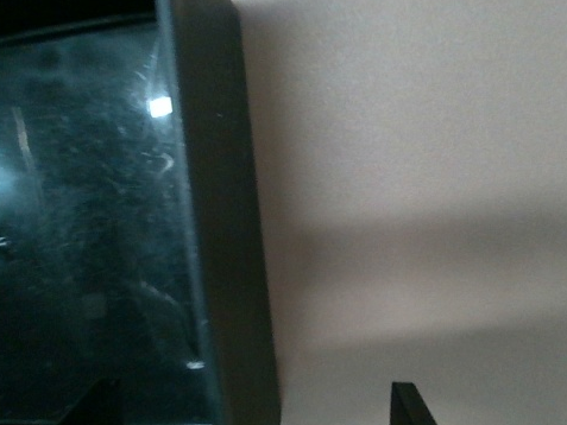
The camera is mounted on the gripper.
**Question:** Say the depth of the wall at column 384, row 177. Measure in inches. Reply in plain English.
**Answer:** That's 8.9 inches.

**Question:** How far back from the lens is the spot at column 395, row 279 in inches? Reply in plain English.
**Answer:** Roughly 9.0 inches from the viewpoint.

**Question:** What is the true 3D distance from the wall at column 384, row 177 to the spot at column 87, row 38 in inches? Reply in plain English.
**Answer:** That's roughly 6.8 inches.

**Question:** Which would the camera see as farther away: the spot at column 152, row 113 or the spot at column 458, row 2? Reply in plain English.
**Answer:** The spot at column 152, row 113, I'd say.

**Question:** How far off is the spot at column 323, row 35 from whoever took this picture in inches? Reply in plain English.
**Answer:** Close to 8.8 inches.

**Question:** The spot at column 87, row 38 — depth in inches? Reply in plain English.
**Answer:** Estimated at 9.7 inches.

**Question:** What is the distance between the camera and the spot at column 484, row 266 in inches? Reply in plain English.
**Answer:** The camera is 8.6 inches from the spot at column 484, row 266.

